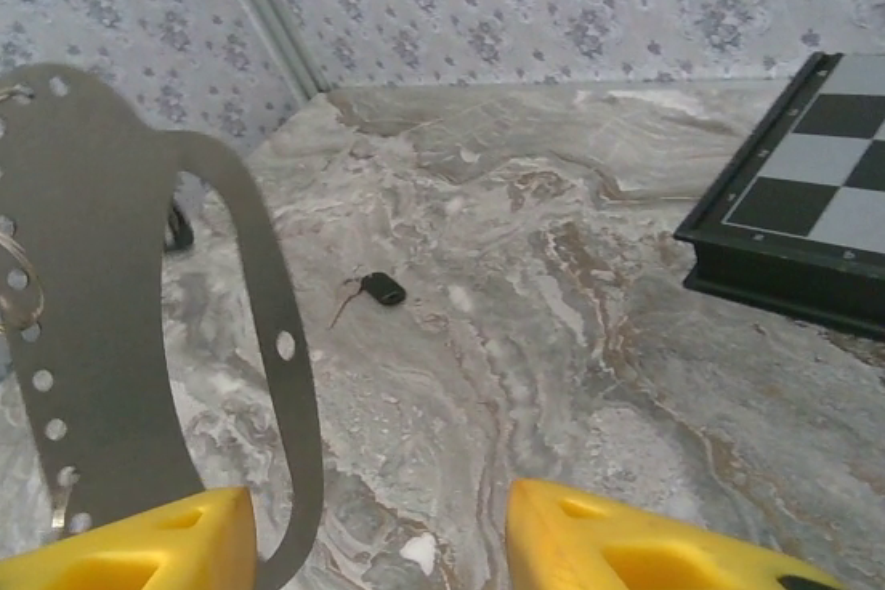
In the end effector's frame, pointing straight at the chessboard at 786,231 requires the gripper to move down.
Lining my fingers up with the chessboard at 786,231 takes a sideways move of 20.8 centimeters right.
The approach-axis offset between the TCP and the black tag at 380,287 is 36.4 centimeters.
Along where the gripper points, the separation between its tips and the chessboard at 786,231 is 22.3 centimeters.
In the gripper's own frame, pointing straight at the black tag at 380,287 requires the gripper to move down.
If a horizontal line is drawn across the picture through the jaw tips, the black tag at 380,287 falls above it.
